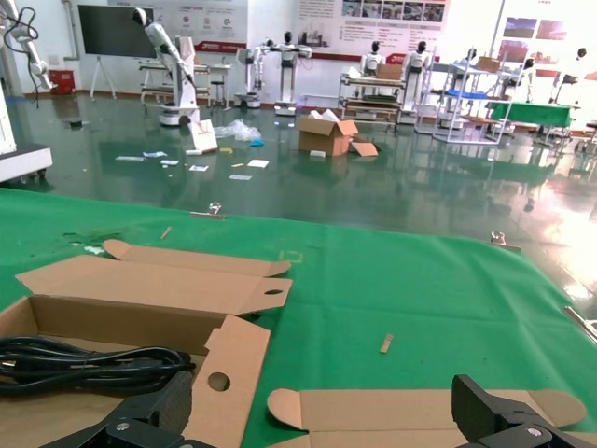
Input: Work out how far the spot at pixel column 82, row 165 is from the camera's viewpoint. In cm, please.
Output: Maybe 294.0 centimeters.
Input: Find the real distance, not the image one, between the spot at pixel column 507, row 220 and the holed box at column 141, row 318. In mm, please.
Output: Roughly 2817 millimeters in a straight line.
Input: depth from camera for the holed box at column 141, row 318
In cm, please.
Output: It's about 40.3 centimeters away.
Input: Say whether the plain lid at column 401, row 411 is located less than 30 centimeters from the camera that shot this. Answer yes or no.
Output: no
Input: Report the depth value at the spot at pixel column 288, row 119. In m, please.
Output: Close to 5.338 meters.
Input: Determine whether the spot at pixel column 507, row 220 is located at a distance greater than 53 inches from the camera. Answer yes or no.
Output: yes
